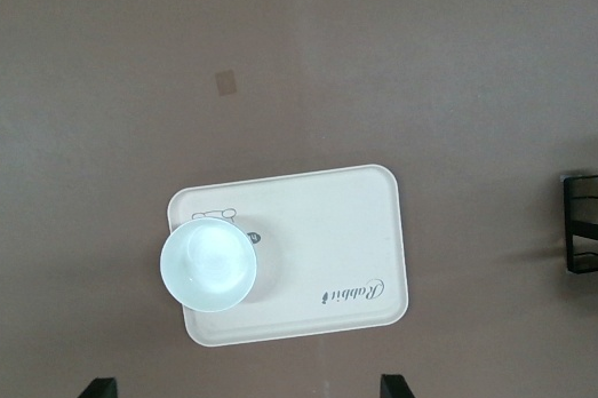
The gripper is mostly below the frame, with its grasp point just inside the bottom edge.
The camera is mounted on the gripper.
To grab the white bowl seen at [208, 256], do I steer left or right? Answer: left
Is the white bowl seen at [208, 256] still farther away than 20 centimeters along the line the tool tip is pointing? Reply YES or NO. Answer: YES
